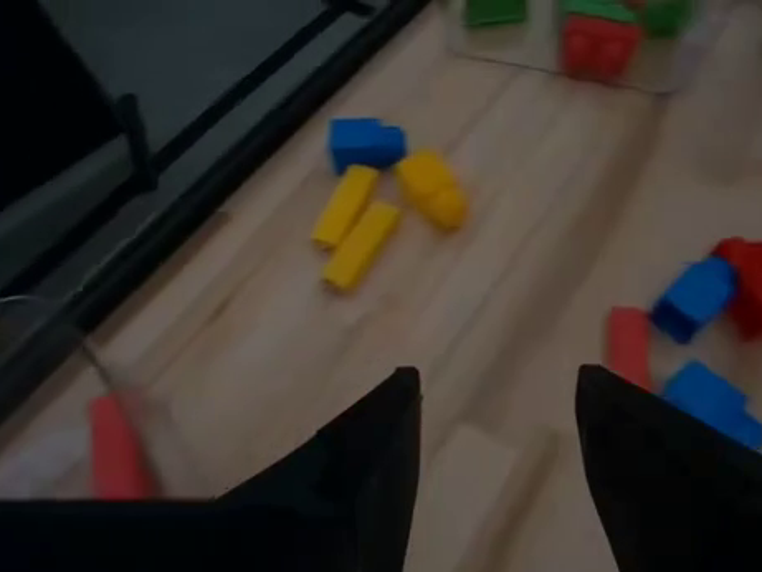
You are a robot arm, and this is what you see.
If this image were displayed normally, would the small blue block @ (696, 296) show up on the left or right half?
1) left 2) right
2

Where would the small blue block @ (696, 296) land, top or bottom, once the image is given a quarter-turn clockwise?
1) bottom 2) top
1

If this photo were flipped top-to-bottom, on which side of centre would the red block @ (627, 319) be: right or left?
1) right 2) left
1

